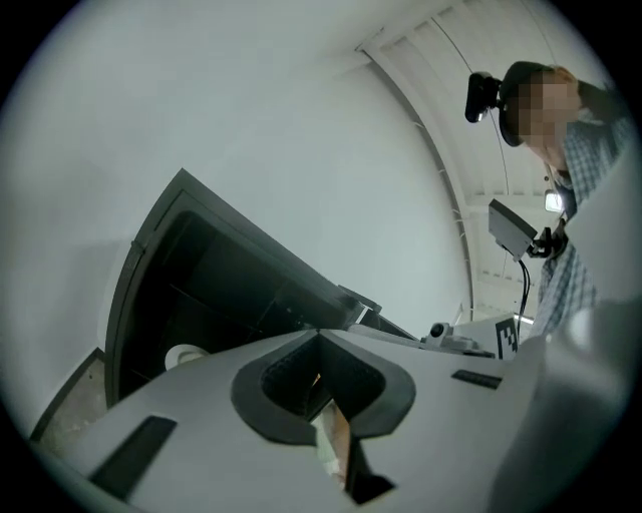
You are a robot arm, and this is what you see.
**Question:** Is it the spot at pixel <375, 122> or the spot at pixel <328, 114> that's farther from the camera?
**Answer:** The spot at pixel <375, 122>, by depth.

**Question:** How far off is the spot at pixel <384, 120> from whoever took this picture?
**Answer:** Estimated at 0.79 meters.

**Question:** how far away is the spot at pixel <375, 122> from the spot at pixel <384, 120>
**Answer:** About 0.12 meters.

